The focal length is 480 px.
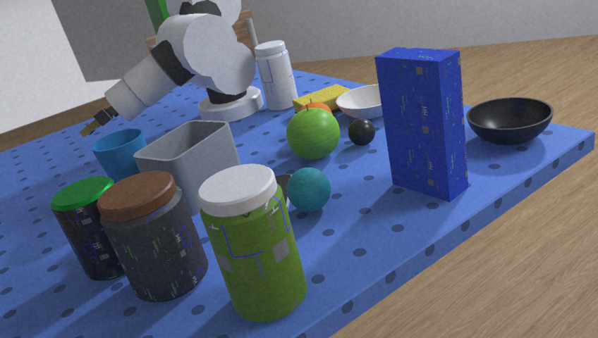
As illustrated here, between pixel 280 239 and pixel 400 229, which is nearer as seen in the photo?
pixel 280 239

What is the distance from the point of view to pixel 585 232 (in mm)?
1617

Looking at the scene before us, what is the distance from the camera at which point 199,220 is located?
26.23 inches

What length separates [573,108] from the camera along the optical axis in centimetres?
242.4

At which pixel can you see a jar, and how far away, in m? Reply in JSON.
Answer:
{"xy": [253, 241], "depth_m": 0.417}

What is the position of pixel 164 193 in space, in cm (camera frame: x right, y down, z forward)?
(-13.6, 2.5, 48.7)

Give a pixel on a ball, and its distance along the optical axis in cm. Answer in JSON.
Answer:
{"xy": [361, 132], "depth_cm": 73.6}

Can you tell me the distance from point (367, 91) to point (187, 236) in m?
0.512

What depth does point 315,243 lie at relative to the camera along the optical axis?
1.839 ft

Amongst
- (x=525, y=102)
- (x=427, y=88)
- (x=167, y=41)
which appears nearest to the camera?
(x=427, y=88)

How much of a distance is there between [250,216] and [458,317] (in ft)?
3.919

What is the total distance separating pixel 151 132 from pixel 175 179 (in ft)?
1.409

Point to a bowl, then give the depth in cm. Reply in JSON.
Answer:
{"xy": [510, 118], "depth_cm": 71.1}

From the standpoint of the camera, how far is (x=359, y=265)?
1.672 ft

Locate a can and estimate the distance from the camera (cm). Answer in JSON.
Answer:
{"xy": [87, 227], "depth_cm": 54.6}

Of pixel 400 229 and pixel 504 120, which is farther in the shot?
pixel 504 120

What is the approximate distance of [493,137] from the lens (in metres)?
0.645

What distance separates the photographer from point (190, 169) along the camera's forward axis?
2.176 feet

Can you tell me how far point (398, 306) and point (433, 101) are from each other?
1.112 metres

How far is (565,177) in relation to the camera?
1.918 meters

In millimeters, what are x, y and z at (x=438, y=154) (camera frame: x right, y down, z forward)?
(160, -17, 555)
